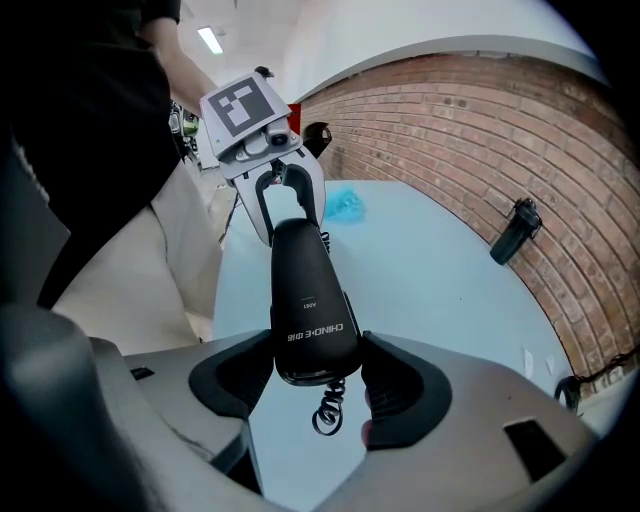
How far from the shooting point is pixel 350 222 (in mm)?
374

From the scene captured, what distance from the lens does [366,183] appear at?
59.4 cm

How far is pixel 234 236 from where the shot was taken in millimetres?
318

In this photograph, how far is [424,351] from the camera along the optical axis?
0.063m

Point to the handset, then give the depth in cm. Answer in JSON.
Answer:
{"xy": [305, 300], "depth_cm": 11.3}

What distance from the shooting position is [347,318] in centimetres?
10.7

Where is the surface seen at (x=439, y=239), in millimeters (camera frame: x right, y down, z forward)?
(324, -50, 354)

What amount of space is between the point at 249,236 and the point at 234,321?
7.58 inches

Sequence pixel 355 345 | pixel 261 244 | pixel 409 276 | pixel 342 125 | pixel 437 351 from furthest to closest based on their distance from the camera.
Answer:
pixel 342 125 > pixel 261 244 > pixel 409 276 > pixel 355 345 > pixel 437 351

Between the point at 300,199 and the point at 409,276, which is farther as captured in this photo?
the point at 409,276

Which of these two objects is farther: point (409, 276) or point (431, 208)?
point (431, 208)

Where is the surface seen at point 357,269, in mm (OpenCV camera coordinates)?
(65, 22, 270)

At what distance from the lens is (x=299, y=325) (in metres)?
0.103

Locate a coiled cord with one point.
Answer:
(326, 408)

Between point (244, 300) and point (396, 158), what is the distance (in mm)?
931

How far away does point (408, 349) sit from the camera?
69 millimetres

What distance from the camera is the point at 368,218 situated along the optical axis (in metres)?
0.395

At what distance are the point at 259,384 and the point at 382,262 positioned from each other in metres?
0.271

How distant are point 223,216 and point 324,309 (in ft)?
7.115
